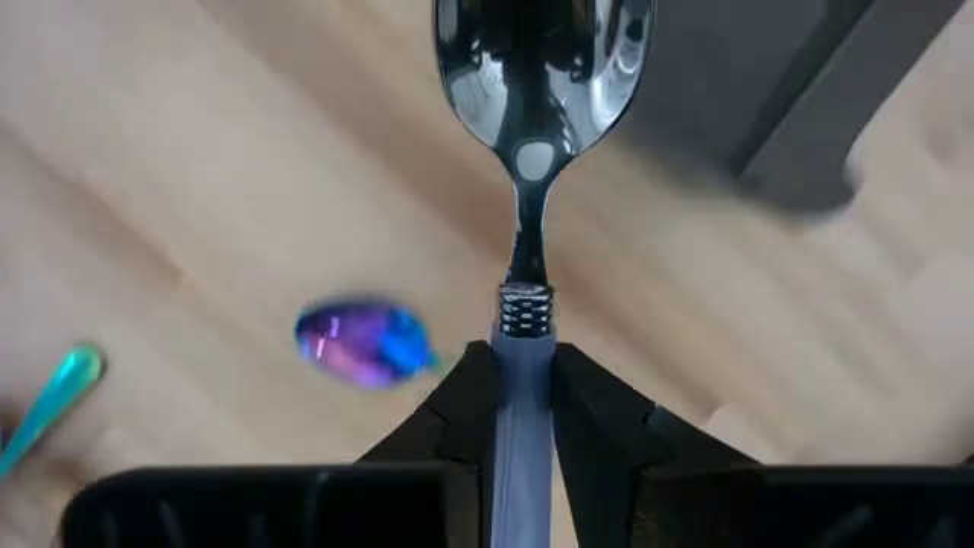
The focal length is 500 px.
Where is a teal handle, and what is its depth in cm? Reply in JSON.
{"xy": [55, 387], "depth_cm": 25.9}
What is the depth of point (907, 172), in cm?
24.1
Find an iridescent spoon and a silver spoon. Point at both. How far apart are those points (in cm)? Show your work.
Iridescent spoon: pixel (362, 341), depth ≈ 23.5 cm
Silver spoon: pixel (527, 181), depth ≈ 9.3 cm
Difference across the image ≈ 8.1 cm
Depth difference = 23.5 - 9.3 = 14.2 cm
Distance = sqrt(difference across the image^2 + depth difference^2) = sqrt(8.1^2 + 14.2^2) = 16.3 cm
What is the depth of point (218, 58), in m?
0.241
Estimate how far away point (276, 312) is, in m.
0.255
